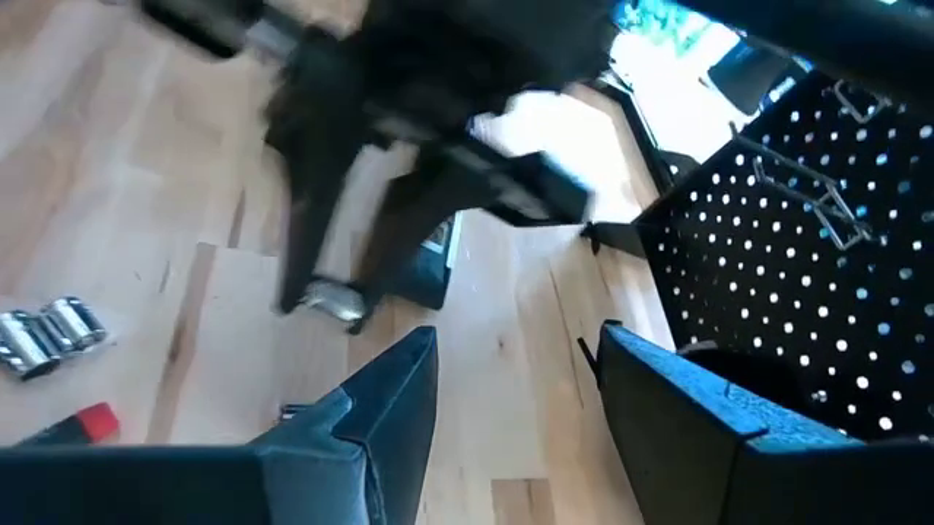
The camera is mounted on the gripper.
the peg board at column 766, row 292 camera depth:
0.36 m
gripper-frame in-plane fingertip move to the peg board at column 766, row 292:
Right by 0.21 m and down by 0.09 m
